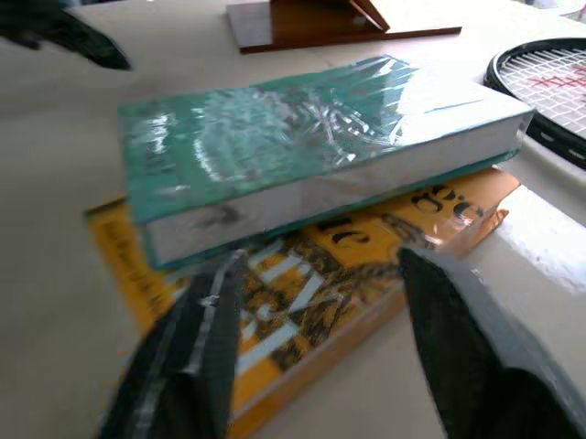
Question: Q: distance between the point at (x=347, y=145) and the point at (x=322, y=364), in centimetres?
Answer: 10.2

Question: Which has more distance from the camera: the point at (x=220, y=201) or the point at (x=484, y=170)?
Answer: point at (x=484, y=170)

Question: Pick the farther one: the point at (x=322, y=364) or the point at (x=406, y=278).
Answer: point at (x=322, y=364)

Question: Measure how far the point at (x=559, y=185) and the point at (x=294, y=410) are from each other. In centimetres, please.
Answer: 23.1

Question: Need the closer of the point at (x=347, y=145) and the point at (x=559, y=185) to the camera.
Answer: point at (x=347, y=145)

Question: What's the spatial distance between the point at (x=484, y=170) and the point at (x=220, y=201), in centimetres?
Answer: 15.9

Question: How far from the camera would you say the point at (x=294, y=410) is, in centimetres?
Answer: 15.0

